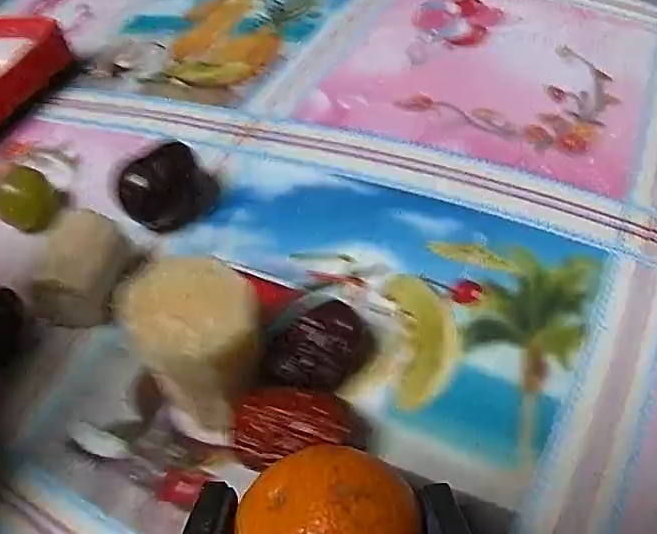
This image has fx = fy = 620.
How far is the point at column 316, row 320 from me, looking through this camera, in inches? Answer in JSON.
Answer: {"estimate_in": 6.0}
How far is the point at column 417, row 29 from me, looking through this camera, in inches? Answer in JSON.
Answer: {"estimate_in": 10.3}
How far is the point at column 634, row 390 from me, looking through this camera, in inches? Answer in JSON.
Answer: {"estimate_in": 5.6}
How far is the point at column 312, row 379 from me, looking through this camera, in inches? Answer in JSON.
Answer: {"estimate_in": 5.8}
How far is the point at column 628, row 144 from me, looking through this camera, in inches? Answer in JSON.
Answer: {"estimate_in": 7.8}
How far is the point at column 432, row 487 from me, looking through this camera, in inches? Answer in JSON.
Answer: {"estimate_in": 4.2}
